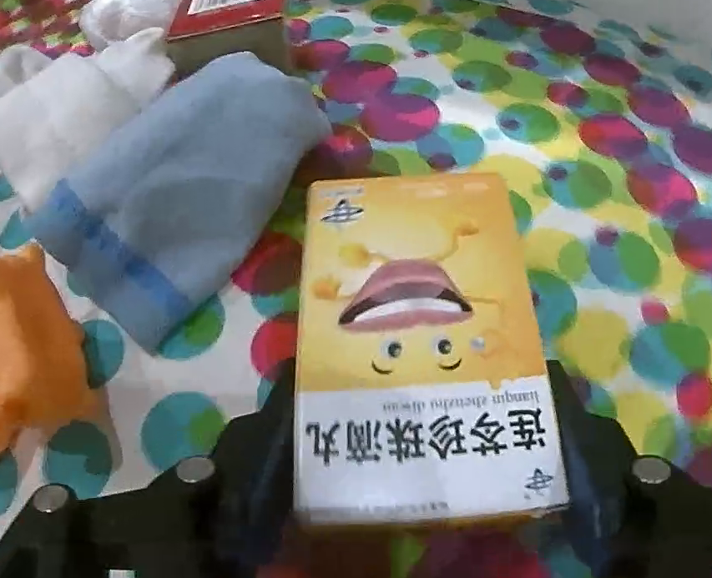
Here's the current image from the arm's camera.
Measured from the camera, the spot at (32, 412) is 3.9 inches away.
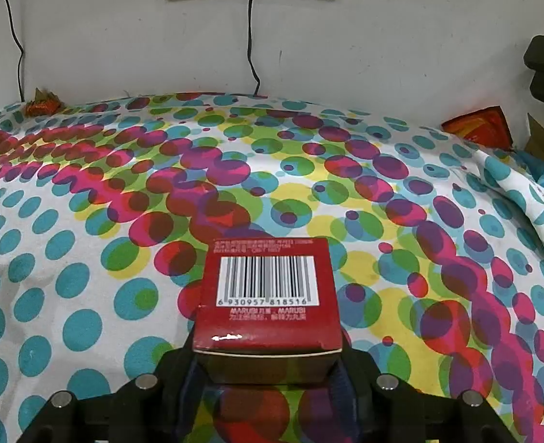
Measured from the camera, the spot at (122, 125) is 10.3 inches away.
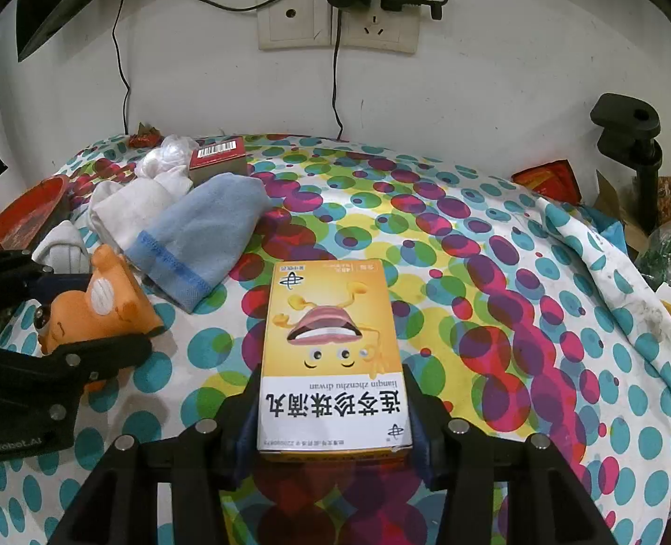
Measured from the camera, the spot at (319, 79) is 10.5 inches away.
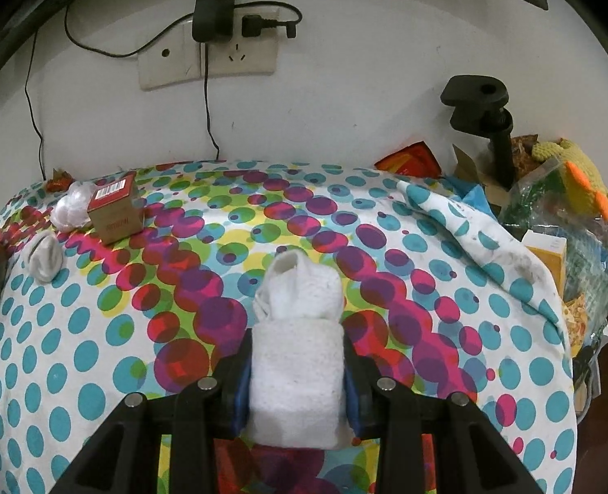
Measured from the camera, the spot at (429, 208) is 8.4 inches away.
